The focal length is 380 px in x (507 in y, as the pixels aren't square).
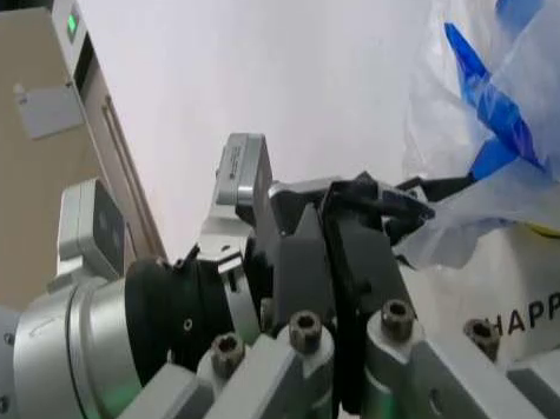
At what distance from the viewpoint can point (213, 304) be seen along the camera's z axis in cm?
18.6

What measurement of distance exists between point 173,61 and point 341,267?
66.8cm

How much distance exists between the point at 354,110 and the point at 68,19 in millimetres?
3632

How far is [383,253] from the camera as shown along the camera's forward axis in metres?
0.117

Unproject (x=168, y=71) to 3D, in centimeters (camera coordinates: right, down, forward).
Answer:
(-21.3, -19.7, 72.9)

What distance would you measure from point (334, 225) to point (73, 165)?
2.142 m

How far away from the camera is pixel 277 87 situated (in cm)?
55.8

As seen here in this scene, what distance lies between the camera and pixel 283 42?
0.531 m

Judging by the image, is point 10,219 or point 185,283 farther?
point 10,219

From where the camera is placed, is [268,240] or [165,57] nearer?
[268,240]

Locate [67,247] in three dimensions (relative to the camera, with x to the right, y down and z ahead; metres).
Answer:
(-0.122, 0.017, 0.219)

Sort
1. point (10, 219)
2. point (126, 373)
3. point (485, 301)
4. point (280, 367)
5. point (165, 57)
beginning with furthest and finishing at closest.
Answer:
point (10, 219) > point (165, 57) > point (485, 301) > point (126, 373) > point (280, 367)

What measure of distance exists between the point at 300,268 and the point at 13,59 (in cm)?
230.1

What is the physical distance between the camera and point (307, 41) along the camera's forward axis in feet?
1.655

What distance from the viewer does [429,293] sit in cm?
44.8

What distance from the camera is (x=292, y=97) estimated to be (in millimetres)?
540

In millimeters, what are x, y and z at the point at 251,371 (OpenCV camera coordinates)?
(-6, 24, 75)

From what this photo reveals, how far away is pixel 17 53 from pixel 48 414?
2220 millimetres

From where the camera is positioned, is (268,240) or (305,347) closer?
(305,347)

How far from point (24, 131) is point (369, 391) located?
2.207 metres

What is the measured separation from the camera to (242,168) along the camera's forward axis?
226 millimetres

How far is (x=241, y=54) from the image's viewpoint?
23.33 inches

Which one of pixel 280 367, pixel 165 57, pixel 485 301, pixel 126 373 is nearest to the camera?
pixel 280 367
